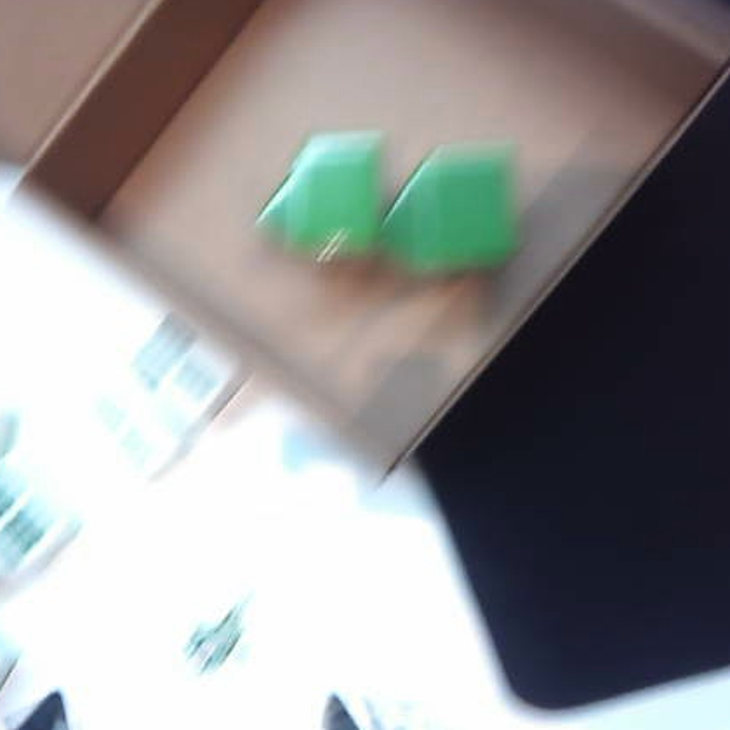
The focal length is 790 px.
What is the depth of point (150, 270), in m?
0.367
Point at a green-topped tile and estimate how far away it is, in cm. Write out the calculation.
Location: (451, 221)
Edge pixels: (390, 213), (513, 205)
Size in the image = sqrt((513 - 390)**2 + (213 - 205)**2) = 123 px
True size ~ 4.6 cm
Depth = focal length * true size / size in the image = 790 * 4.6 / 123 = 29.5 cm
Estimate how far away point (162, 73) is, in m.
0.340
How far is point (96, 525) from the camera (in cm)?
36.4
